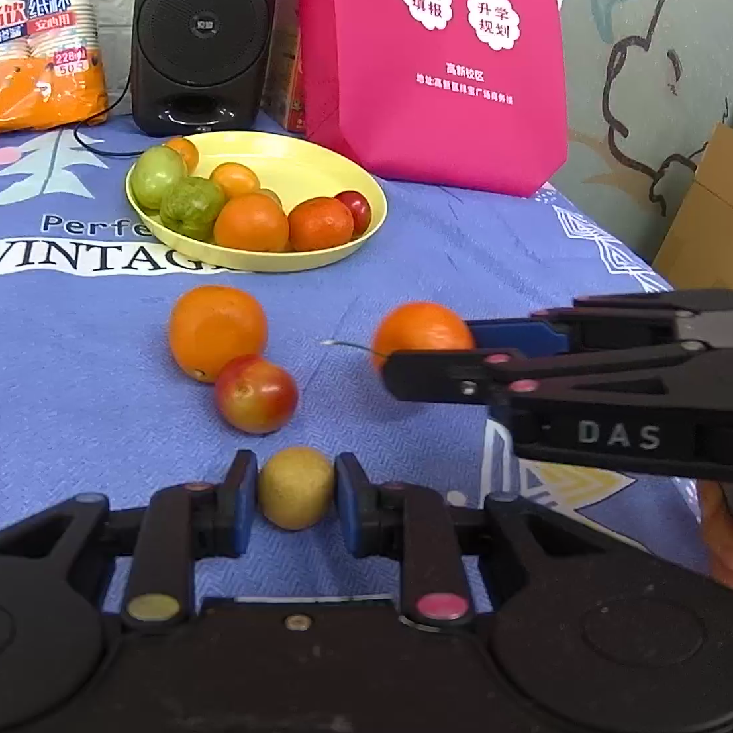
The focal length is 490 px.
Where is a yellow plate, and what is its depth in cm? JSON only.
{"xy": [331, 172], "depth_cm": 39.0}
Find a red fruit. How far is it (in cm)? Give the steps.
Pixel: (256, 394)
Opposite edges: (219, 375), (290, 417)
Size in the image = sqrt((290 - 219)^2 + (417 - 375)^2) = 82 px
True size ≈ 3.1 cm
Distance from the camera = focal length * true size / size in the image = 490 * 3.1 / 82 = 18.5 cm
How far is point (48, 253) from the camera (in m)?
0.258
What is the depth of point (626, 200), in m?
0.872
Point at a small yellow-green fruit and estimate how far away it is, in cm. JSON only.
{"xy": [294, 488], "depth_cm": 14.2}
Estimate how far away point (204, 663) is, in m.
0.049
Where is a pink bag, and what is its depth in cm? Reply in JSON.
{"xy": [430, 40], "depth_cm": 39.2}
